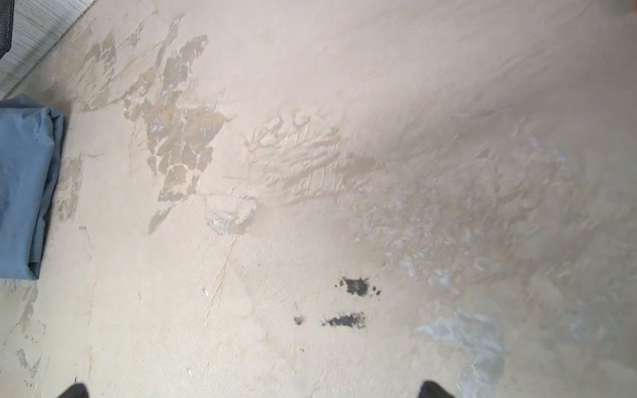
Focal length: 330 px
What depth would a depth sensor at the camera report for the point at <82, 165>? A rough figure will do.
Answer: 0.36 m
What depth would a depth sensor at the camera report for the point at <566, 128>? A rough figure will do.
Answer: 0.16 m
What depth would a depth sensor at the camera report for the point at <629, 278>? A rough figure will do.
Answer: 0.14 m
